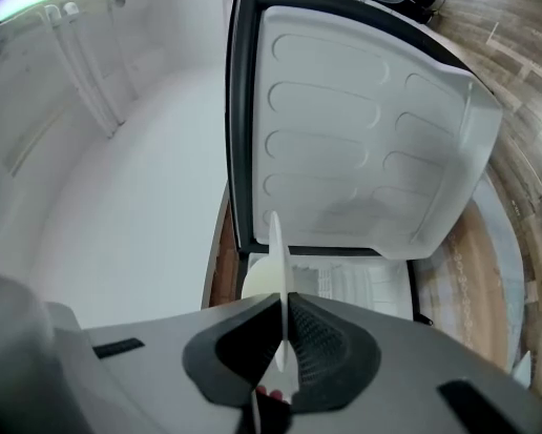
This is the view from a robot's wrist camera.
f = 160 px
The camera sees the point at (311, 272) at a depth of 51.2 centimeters.
The point at (274, 111) is at a depth of 17.5 centimeters.
The distance from the camera to the point at (351, 89) is 15.3 centimeters.
The z-distance from the camera to the point at (261, 233) is 28.2 centimeters.
In this photo, of the point at (356, 122) and the point at (175, 269), the more distant one is the point at (175, 269).
The point at (161, 211) is at a depth of 72.7 centimeters.
